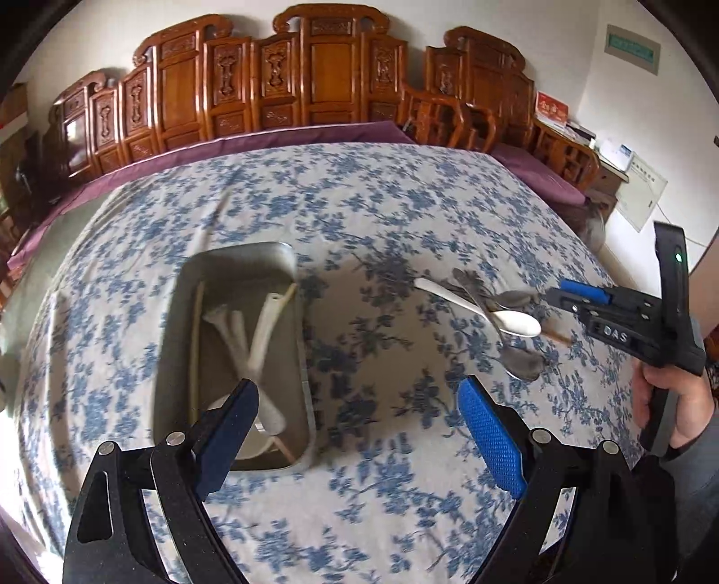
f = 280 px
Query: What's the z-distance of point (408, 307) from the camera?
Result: 11.6 inches, roughly.
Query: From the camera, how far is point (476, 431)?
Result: 3.7 inches, roughly.
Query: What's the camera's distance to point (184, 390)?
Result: 8.0 inches or so.
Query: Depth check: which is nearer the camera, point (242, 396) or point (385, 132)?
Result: Point (242, 396) is nearer the lens.
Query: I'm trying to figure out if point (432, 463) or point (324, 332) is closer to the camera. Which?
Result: The closer one is point (432, 463).
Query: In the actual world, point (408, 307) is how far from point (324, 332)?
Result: 3.7 inches or so.
